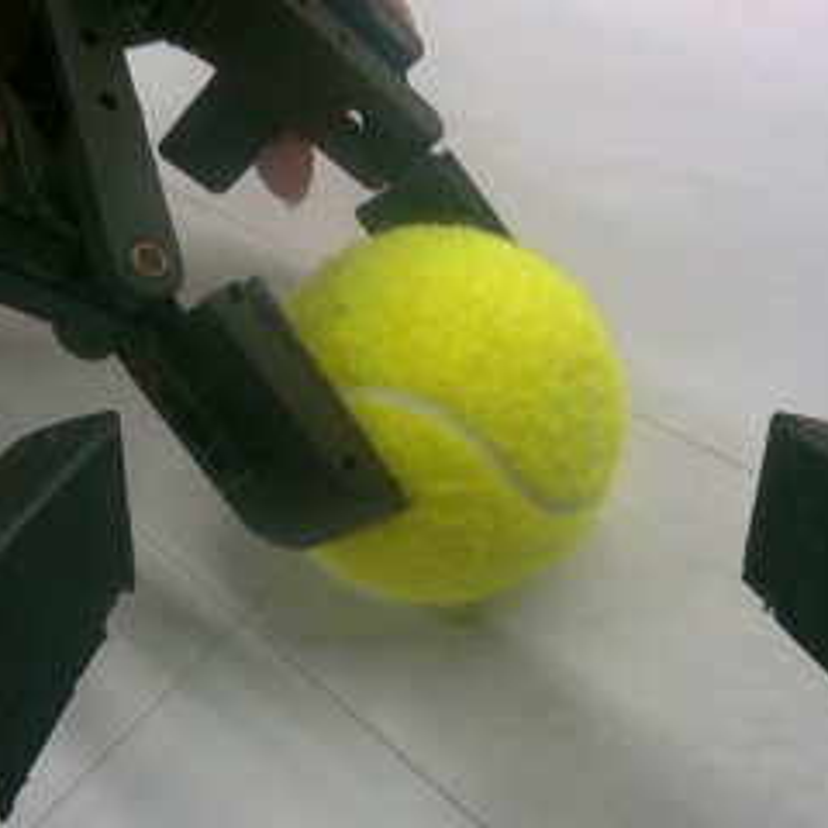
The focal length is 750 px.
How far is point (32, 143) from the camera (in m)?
0.105
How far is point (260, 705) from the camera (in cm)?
14.0
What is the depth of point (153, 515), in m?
0.170
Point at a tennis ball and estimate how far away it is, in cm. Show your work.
Position in the image: (453, 336)
Opposite edges: (441, 228), (482, 598)
Size in the image = √((482 − 441)² + (598 − 228)²) = 372 px
Actual size ≈ 6.1 cm
Depth = focal length × actual size / size in the image = 750 × 6.1 / 372 = 12.3 cm
